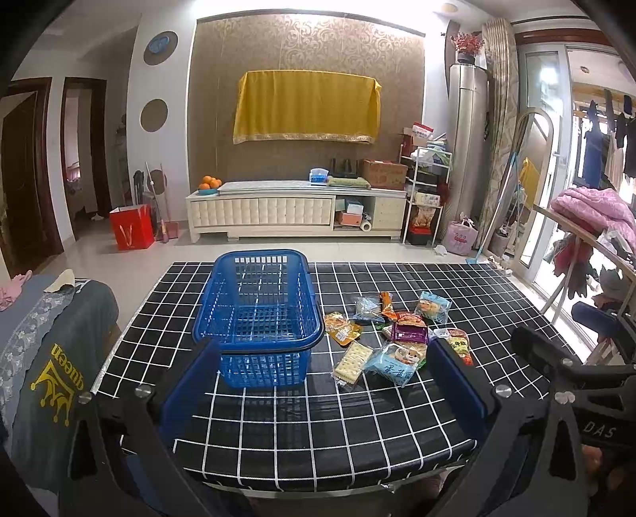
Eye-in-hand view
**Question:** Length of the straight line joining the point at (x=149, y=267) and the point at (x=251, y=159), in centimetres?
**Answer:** 120.4

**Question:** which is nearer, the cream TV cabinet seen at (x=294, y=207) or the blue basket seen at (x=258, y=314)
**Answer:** blue basket

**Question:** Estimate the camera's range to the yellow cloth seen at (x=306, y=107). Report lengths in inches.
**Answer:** 64.5

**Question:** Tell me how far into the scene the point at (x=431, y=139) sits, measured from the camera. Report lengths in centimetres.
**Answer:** 173.7

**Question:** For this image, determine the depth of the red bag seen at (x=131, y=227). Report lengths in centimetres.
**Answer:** 154.8

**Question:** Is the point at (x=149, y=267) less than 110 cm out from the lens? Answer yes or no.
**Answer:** No.

